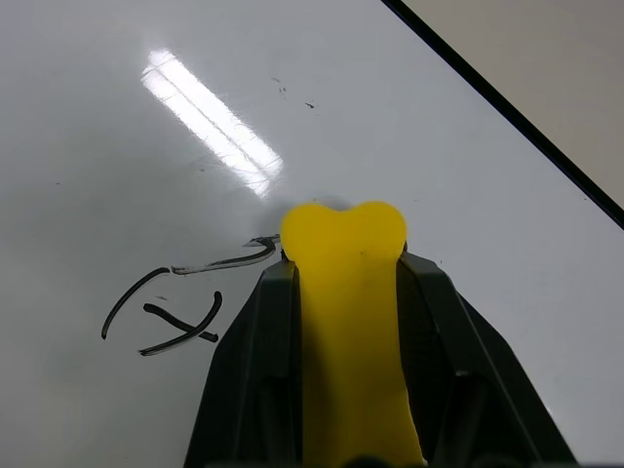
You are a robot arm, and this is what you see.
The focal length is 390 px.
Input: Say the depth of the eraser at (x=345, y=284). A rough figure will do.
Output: 9 cm or so.
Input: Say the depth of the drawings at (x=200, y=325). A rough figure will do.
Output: 10 cm or so.
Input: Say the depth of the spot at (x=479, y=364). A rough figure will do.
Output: 6 cm or so.
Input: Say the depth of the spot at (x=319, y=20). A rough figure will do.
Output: 11 cm or so.
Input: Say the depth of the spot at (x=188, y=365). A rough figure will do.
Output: 10 cm or so.
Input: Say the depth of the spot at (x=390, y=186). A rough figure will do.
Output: 11 cm or so.
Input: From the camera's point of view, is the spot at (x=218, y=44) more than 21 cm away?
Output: No.
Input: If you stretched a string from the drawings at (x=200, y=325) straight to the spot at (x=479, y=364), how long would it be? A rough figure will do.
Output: I get 7 cm.
